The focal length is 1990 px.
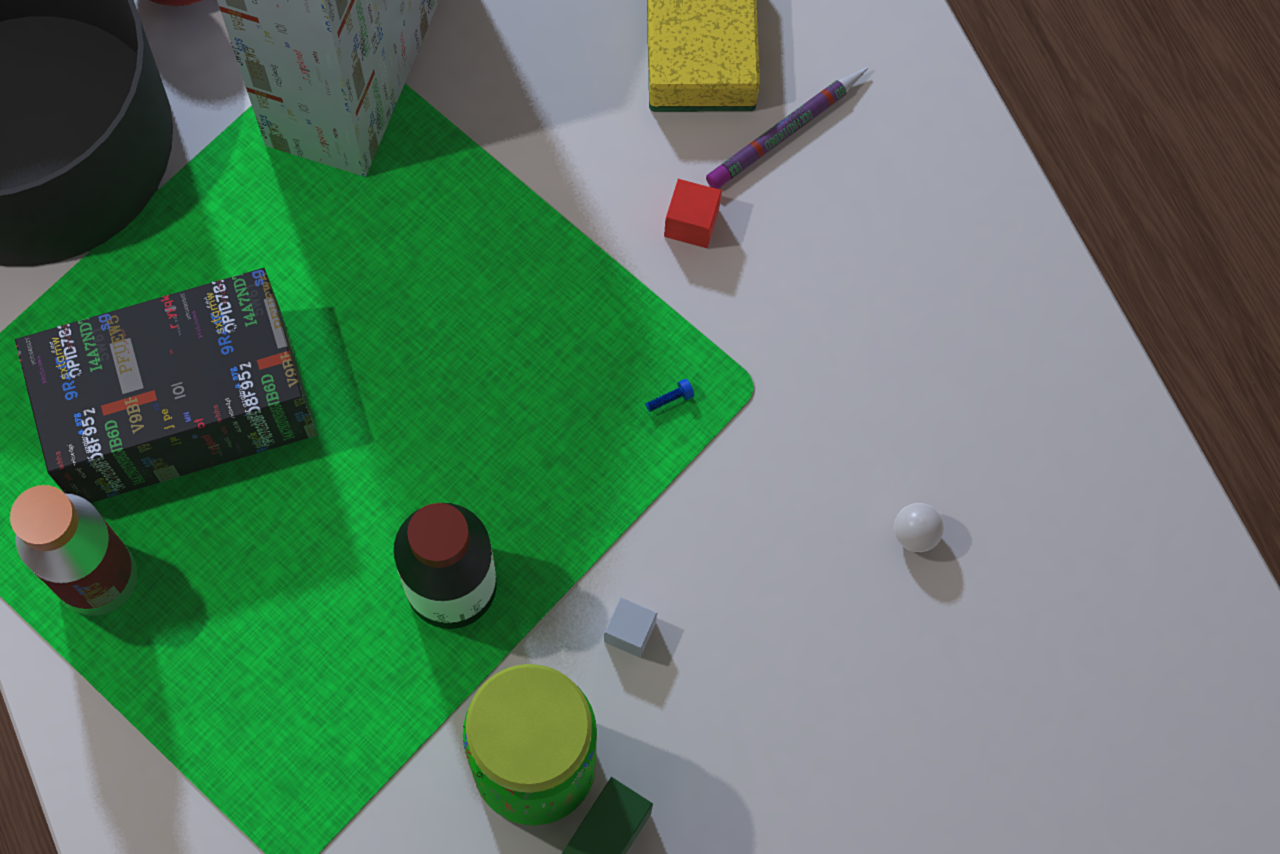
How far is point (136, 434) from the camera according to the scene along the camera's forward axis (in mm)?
1045

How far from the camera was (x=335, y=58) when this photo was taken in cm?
103.7

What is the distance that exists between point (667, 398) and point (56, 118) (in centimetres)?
39.8

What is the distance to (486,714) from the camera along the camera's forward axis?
3.126 ft

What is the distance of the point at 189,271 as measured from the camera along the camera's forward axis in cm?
114.5

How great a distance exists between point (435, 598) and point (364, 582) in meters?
0.083

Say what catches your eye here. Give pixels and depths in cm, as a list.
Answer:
- pen (781, 130): 117.4 cm
- bolt (672, 395): 111.8 cm

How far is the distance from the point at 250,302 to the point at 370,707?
227mm

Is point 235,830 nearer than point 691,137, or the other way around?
point 235,830

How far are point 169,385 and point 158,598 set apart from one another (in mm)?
119

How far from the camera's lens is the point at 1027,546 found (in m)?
1.104

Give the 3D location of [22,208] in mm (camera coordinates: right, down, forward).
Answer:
(-332, -118, 1072)

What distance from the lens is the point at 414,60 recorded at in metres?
1.195

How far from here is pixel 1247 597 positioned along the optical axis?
3.601ft

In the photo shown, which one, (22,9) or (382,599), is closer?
(382,599)

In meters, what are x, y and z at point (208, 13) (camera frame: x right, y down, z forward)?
(-0.260, -0.249, 1.202)

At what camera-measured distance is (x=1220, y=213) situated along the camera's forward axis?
2.224 m
